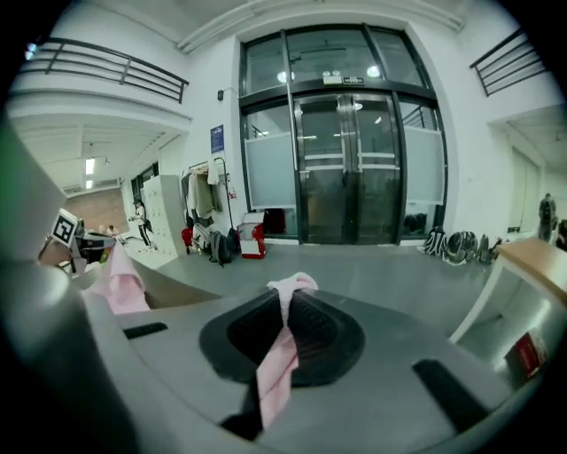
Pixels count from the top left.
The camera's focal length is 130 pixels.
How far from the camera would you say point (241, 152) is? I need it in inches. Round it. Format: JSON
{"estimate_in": 82}
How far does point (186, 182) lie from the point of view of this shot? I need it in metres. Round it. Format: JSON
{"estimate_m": 1.77}
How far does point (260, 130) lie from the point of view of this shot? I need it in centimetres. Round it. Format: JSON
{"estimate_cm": 200}
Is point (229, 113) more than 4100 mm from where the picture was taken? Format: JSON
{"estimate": false}
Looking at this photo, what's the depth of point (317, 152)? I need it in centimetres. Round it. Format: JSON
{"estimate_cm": 183}
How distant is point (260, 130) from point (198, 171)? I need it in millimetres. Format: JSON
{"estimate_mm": 1225}
